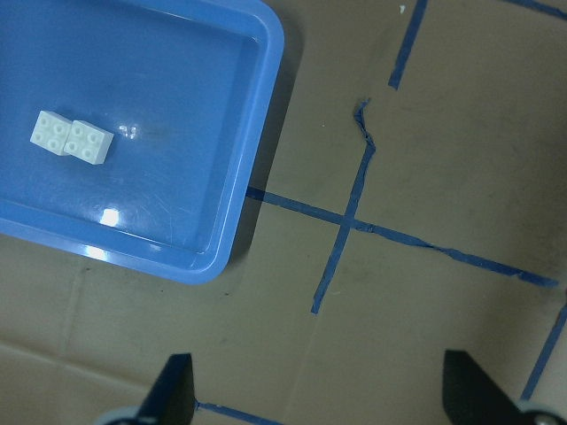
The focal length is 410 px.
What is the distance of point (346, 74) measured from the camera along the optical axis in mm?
383

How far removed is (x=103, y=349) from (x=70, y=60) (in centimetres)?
29.9

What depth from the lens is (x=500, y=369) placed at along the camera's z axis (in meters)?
0.42

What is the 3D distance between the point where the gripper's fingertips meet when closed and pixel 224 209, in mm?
249

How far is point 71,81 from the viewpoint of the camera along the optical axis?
0.40 meters

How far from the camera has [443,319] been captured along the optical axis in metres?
0.42

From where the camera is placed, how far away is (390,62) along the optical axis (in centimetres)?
37.9

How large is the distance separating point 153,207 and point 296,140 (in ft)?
0.52

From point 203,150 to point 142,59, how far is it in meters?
0.10

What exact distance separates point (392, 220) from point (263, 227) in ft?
0.42

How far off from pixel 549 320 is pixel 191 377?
40.5cm

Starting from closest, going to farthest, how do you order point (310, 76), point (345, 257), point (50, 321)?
1. point (310, 76)
2. point (345, 257)
3. point (50, 321)

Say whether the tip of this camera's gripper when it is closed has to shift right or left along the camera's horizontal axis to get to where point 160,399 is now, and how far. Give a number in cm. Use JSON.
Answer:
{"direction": "left", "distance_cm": 4.6}

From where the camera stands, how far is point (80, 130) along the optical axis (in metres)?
0.39

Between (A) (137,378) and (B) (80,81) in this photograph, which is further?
(A) (137,378)

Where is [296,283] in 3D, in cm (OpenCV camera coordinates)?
(1.1, 7.3, 42.0)

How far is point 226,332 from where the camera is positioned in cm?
43.3

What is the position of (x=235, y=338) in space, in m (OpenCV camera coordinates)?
(-0.053, 0.133, 0.434)

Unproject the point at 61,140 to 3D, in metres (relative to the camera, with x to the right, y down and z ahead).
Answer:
(-0.211, -0.068, 0.388)

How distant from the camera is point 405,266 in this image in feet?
1.35

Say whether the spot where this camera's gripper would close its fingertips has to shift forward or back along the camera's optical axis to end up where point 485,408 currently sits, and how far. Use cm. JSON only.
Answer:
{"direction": "back", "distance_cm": 4.6}

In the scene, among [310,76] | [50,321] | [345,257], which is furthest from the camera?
[50,321]

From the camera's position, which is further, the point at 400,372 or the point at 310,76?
the point at 400,372

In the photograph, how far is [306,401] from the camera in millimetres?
442

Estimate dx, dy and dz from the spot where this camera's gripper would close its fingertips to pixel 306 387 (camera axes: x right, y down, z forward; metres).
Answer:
(0.010, 0.129, 0.279)

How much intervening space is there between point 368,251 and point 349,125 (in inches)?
4.90

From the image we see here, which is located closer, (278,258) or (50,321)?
(278,258)
